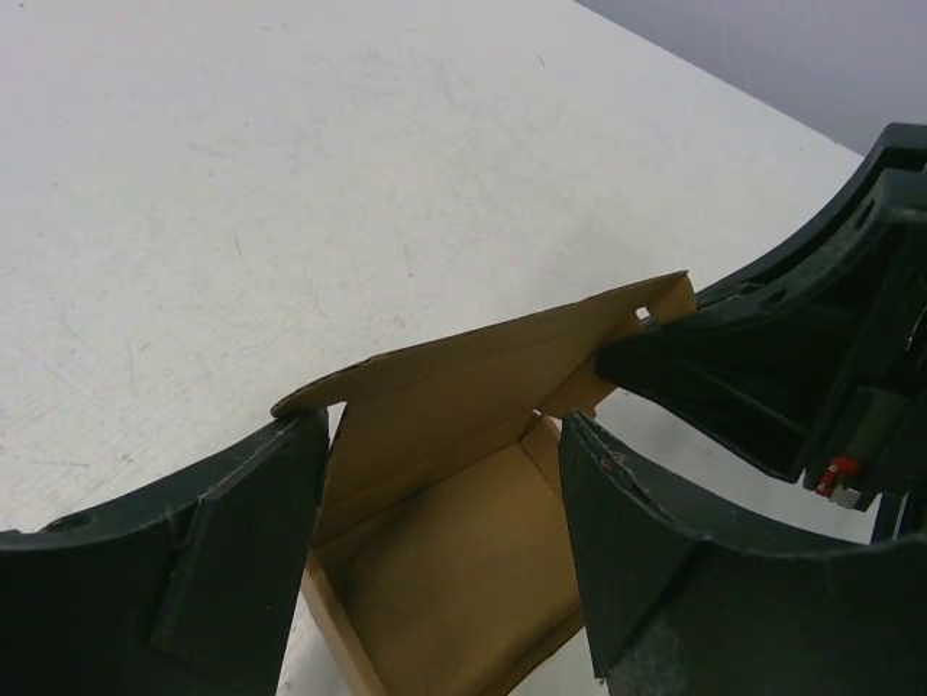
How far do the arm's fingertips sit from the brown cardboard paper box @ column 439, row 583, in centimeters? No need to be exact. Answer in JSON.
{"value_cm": 13}

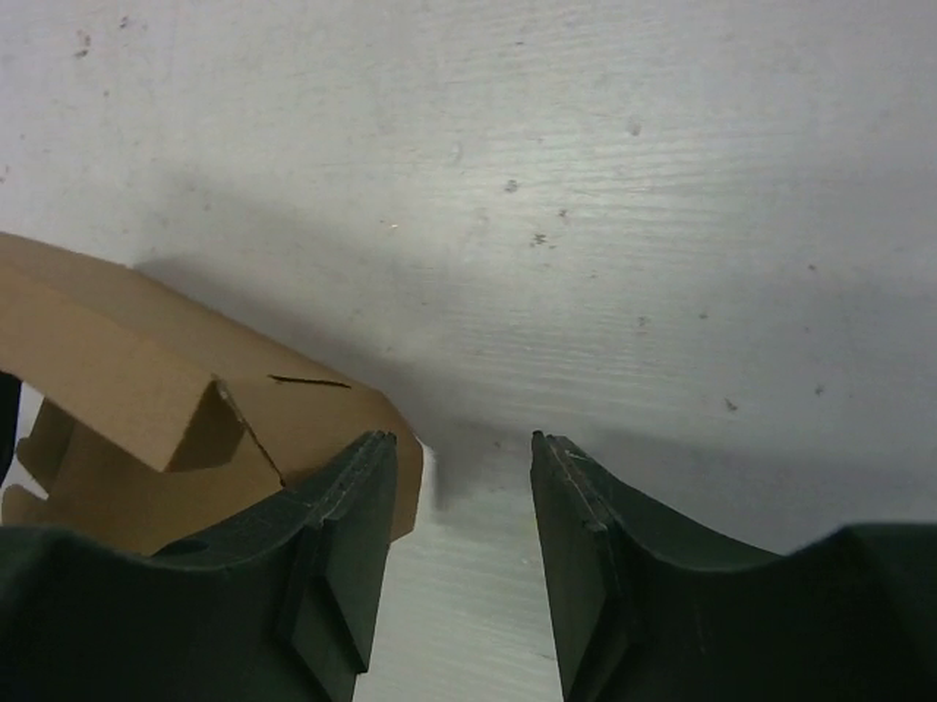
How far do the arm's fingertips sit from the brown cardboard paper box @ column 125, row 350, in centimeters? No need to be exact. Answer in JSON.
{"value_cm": 8}

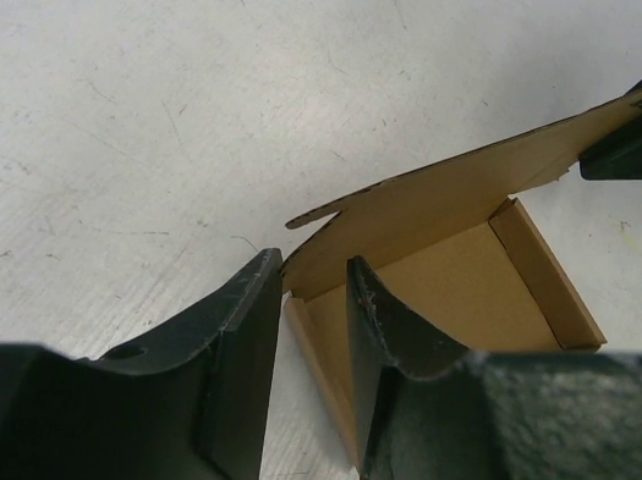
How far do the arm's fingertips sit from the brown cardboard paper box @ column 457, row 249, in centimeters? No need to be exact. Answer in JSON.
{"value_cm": 13}

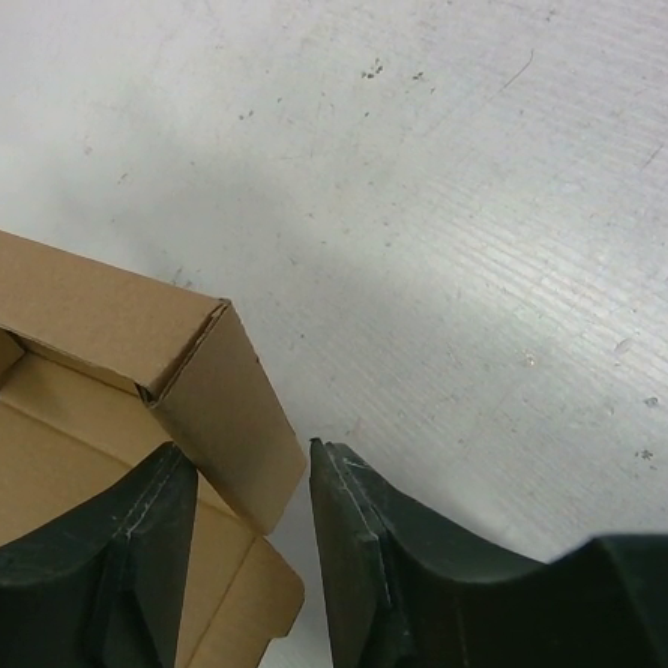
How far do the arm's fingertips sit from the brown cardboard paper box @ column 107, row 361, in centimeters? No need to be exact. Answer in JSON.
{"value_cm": 5}

